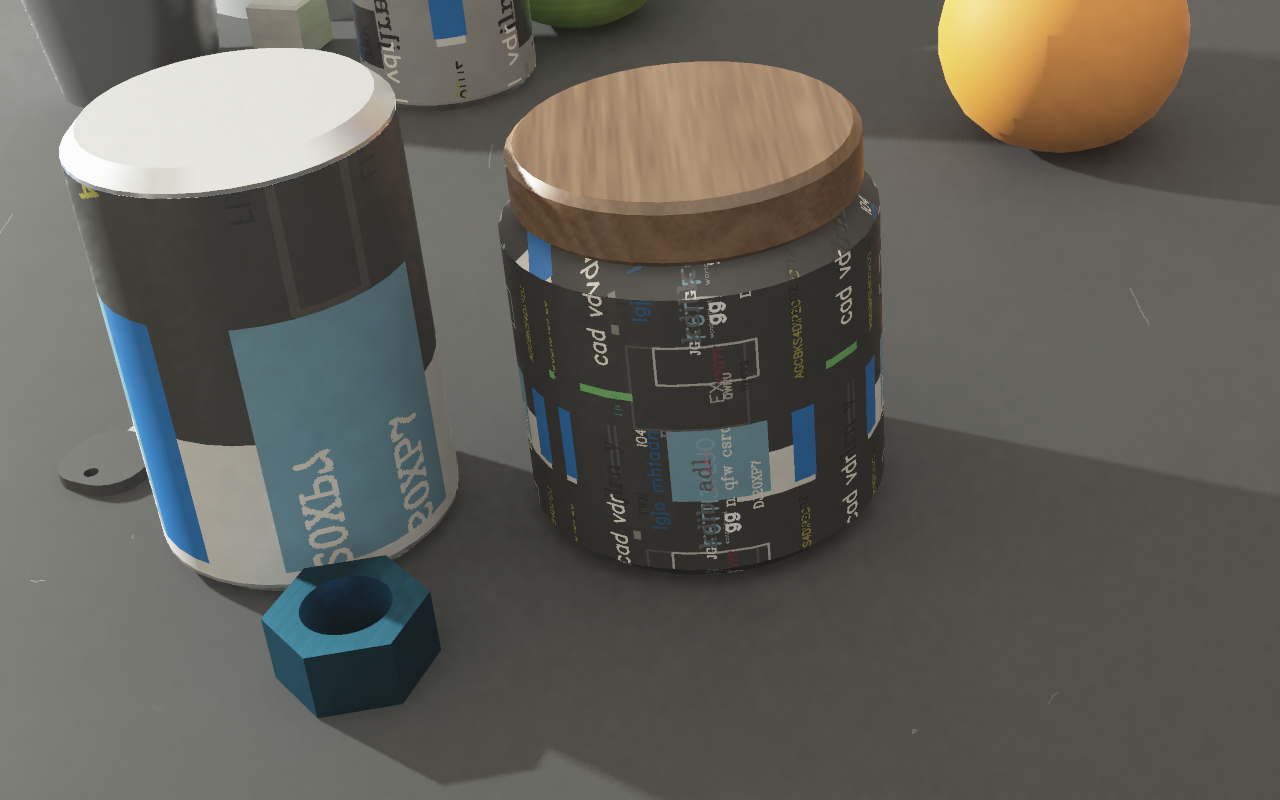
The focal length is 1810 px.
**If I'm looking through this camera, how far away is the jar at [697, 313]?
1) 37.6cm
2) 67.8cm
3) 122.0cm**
1)

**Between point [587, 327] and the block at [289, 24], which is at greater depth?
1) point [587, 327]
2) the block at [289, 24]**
2)

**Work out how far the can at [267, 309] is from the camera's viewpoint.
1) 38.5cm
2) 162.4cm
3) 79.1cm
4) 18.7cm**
1)

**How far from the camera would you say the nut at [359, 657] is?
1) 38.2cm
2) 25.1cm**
1)

